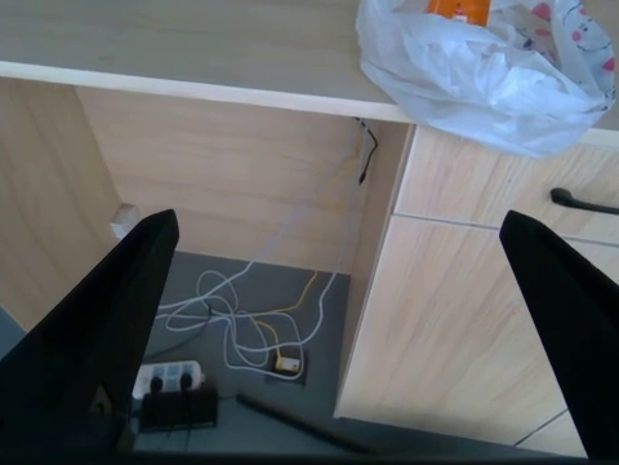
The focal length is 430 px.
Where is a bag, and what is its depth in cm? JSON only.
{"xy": [508, 84], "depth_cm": 31.9}
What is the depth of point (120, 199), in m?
1.234
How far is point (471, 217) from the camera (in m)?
0.498
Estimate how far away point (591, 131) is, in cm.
39.2
